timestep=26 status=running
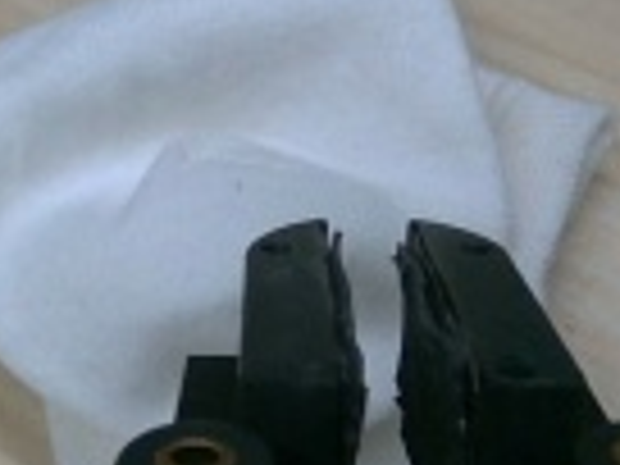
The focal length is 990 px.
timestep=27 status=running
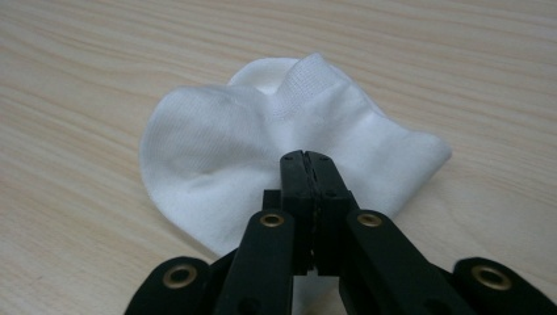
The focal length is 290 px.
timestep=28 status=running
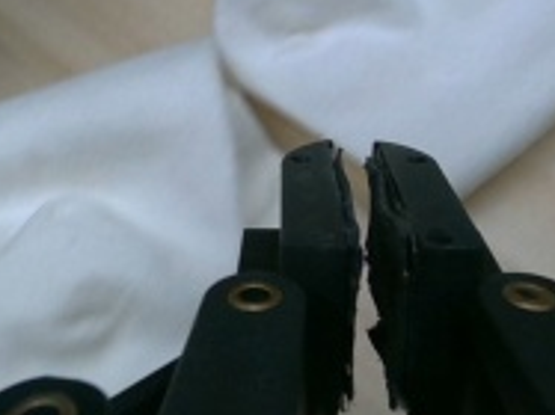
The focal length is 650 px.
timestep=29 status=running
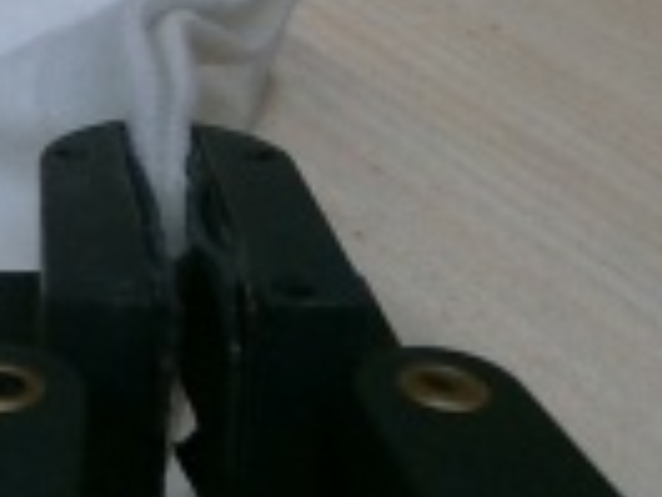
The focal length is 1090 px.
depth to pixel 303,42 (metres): 0.168
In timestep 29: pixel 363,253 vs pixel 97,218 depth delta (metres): 0.070
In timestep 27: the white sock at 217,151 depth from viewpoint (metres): 0.096
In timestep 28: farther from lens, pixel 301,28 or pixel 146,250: pixel 301,28
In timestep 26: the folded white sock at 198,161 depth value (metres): 0.124
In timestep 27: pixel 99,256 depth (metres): 0.111
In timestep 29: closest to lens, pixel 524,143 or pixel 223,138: pixel 223,138
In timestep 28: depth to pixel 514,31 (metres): 0.153
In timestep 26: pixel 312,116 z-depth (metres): 0.128
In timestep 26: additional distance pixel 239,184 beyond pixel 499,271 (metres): 0.034
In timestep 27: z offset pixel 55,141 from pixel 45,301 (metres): 0.034
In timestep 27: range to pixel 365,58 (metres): 0.149
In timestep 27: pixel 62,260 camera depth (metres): 0.111
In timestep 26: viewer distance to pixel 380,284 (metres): 0.114
